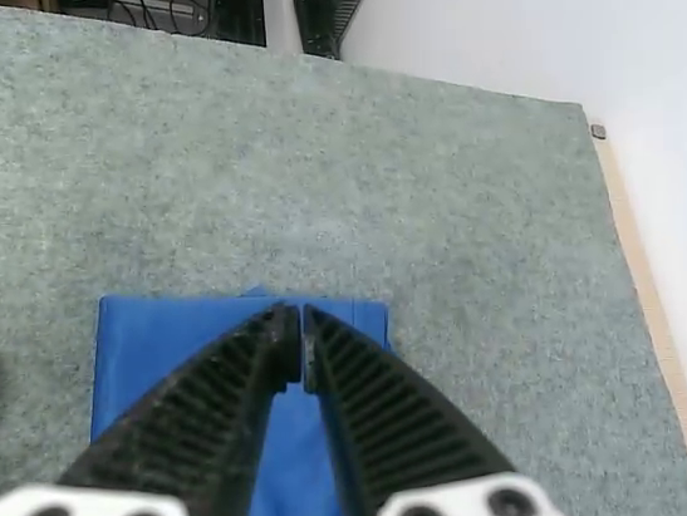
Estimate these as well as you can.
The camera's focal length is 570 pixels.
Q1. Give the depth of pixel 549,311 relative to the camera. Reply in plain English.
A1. Measured from the camera, pixel 549,311 is 0.424 m away.

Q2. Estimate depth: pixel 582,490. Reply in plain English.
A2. From where the picture was taken, pixel 582,490 is about 0.378 m away.

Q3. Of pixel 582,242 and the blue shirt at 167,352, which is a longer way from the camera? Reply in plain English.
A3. For pixel 582,242 versus the blue shirt at 167,352, the deeper object is pixel 582,242.

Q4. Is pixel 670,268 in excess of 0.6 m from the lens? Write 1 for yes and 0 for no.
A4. 0

